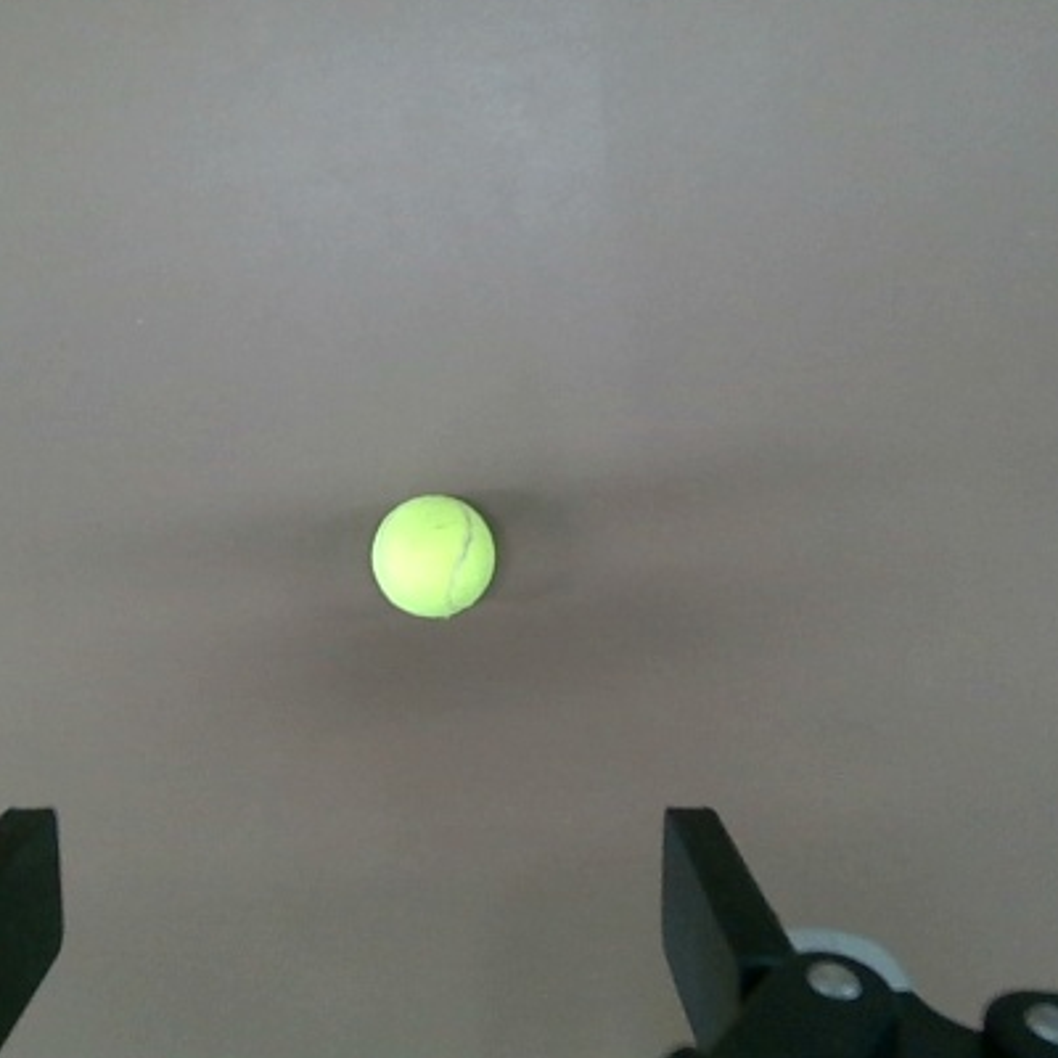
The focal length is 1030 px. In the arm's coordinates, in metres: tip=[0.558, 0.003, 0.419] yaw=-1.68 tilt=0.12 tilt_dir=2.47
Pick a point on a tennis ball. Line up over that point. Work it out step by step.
Tennis ball: at (435, 556)
Where the gripper would land: (457, 409)
Error right in the image ≈ -0.010 m
Error up in the image ≈ -0.067 m
Image right, in the arm's axes = (cos(yaw), sin(yaw)) = (cos(-1.68), sin(-1.68)) = (-0.109, -0.994)
Image up, in the arm's axes = (-sin(yaw), cos(yaw)) = (0.994, -0.109)
Move = error right * image right + error up * image up = -0.010 * (-0.109, -0.994) + (-0.067) * (0.994, -0.109) = (-0.066, 0.017) m
Goal = tip + move = (0.558, 0.003) + (-0.066, 0.017) = (0.492, 0.020) m
Length of the move = sqrt((-0.066)^2 + 0.017^2) = 0.068 m
Lined up to begin with (within 0.02 m)? 0.068 >= 0.02, so no
